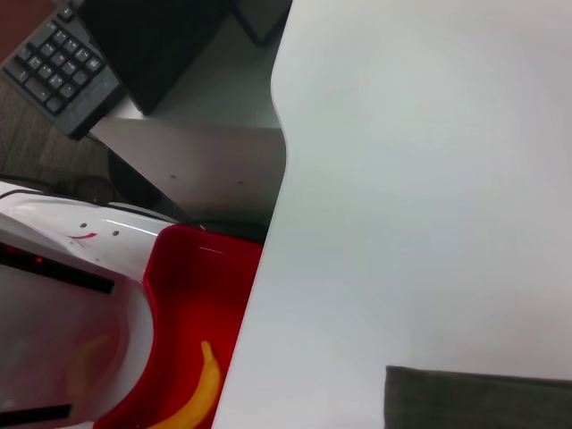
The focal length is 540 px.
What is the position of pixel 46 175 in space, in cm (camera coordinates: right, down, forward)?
(-56.1, -9.5, 125.2)

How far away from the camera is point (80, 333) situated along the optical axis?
2.154ft

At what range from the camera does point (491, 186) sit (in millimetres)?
284

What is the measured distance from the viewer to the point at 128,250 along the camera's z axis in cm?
85.1

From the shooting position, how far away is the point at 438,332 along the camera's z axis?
268 mm

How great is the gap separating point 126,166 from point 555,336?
3.405 feet

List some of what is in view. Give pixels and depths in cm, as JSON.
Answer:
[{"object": "red bin", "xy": [192, 296], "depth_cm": 83.9}, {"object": "banana", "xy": [206, 391], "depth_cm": 77.5}, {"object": "keyboard", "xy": [58, 58], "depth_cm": 58.4}]

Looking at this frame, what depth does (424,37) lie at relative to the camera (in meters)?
0.31

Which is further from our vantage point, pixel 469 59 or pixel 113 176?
pixel 113 176

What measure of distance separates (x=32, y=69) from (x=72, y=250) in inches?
11.94

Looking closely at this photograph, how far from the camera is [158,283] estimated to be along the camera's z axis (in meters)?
0.78

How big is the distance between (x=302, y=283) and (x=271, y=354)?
0.04 metres

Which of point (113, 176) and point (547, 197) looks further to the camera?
point (113, 176)

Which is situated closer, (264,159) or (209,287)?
(264,159)

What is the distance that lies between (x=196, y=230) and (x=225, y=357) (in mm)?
195

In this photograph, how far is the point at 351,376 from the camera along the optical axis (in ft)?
0.88

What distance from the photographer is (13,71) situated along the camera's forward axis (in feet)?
1.94

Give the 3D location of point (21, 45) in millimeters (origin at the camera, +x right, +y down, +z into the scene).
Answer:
(-296, -188, 599)
